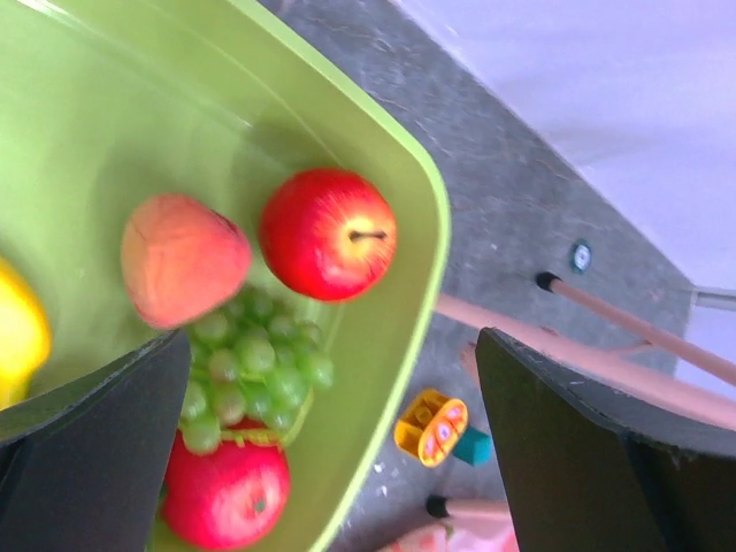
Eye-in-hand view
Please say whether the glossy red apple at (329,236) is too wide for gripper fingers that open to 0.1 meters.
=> nope
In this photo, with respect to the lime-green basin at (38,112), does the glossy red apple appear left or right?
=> right
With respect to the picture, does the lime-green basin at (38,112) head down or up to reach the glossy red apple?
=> down
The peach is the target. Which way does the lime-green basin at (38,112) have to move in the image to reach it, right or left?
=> right
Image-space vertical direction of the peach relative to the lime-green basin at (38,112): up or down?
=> down
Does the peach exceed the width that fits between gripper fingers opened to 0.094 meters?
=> nope
